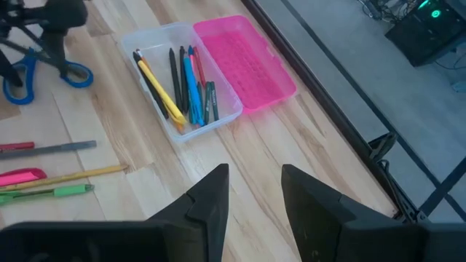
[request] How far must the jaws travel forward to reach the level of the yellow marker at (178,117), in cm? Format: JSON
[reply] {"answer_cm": 27.1}
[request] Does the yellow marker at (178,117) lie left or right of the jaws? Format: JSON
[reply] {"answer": "left"}
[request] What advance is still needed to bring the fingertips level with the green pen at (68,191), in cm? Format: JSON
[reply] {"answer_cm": 16.4}
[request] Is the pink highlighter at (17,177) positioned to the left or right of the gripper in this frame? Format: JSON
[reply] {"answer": "left"}
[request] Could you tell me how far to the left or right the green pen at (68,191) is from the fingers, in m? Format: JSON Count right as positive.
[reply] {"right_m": -0.225}
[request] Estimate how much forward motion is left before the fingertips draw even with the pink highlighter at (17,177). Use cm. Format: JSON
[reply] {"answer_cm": 15.9}
